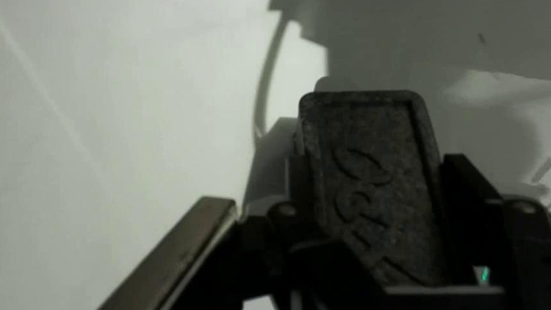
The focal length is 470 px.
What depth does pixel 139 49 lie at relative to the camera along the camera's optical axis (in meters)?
0.234

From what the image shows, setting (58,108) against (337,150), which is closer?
(337,150)

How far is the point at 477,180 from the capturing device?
0.466 feet

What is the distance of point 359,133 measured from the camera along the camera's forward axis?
166mm

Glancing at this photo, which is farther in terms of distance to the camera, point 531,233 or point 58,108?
point 58,108

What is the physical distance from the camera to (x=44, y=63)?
0.765 ft

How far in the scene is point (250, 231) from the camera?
122 mm

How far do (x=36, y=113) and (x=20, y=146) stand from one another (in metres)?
0.017

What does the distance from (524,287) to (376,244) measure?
0.058 metres

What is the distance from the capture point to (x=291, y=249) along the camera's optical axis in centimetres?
10.2

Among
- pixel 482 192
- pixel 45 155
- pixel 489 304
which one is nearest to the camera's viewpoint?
pixel 489 304

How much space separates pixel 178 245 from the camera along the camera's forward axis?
0.108 m

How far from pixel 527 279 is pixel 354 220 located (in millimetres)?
63

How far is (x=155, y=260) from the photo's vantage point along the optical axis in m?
0.104

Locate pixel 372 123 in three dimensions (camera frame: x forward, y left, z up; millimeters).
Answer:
(168, -35, 11)

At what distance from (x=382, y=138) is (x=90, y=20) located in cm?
16.1

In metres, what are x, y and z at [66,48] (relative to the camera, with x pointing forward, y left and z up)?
(0.235, 0.102, 0.053)

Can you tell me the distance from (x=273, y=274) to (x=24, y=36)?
7.49 inches

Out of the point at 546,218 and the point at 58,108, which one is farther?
the point at 58,108

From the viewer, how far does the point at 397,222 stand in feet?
0.483

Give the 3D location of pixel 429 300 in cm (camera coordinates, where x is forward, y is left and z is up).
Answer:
(9.3, -3.0, -2.9)

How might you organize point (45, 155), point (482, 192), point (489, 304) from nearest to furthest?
point (489, 304) → point (482, 192) → point (45, 155)
